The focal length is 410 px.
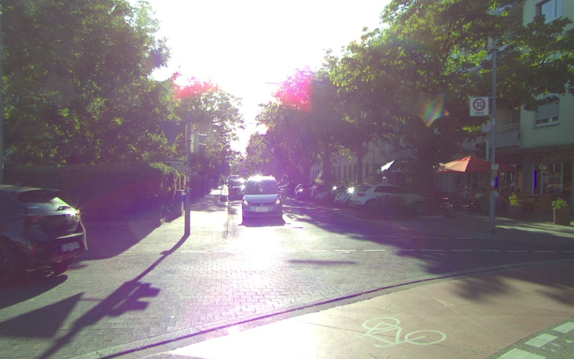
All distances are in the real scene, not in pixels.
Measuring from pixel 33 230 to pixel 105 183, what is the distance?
6904 mm

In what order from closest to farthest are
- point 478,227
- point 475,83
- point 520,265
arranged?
point 520,265, point 478,227, point 475,83

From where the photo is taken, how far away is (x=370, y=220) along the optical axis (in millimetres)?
17920

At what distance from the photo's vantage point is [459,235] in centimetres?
1306

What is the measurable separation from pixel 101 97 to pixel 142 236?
962 centimetres

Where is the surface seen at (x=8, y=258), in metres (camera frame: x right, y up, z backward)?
(-3.99, -1.09, -5.50)

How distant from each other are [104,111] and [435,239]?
14.3 metres

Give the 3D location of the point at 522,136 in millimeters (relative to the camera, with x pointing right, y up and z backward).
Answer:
(15012, 2673, -28453)

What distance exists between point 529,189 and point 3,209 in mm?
26192

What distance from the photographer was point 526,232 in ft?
45.2

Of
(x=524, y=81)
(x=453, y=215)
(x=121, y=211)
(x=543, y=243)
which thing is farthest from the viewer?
(x=453, y=215)

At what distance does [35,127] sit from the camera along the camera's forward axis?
15.5 metres

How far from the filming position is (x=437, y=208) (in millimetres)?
19656

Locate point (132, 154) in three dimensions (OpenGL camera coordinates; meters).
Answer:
(-6.65, 1.04, -17.04)

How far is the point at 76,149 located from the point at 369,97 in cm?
1332

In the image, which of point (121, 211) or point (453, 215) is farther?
point (453, 215)

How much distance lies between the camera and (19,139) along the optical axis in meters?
15.0

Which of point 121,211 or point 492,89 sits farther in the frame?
point 492,89

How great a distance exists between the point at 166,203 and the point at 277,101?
83.9 ft

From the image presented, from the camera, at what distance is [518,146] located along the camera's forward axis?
24.4 m

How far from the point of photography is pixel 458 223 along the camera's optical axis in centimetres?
1632

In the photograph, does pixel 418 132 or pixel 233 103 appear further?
pixel 233 103

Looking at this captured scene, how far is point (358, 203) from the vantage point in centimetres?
2197
